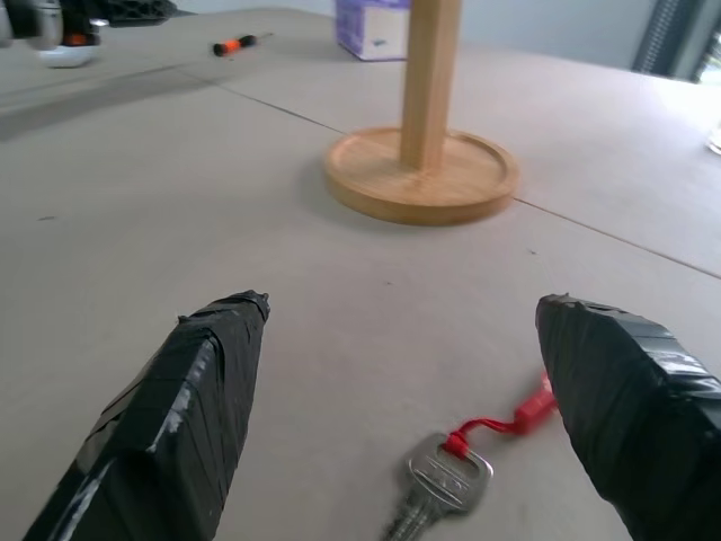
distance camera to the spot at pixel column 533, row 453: 13.8 cm
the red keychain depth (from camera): 14.4 cm
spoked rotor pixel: not in view
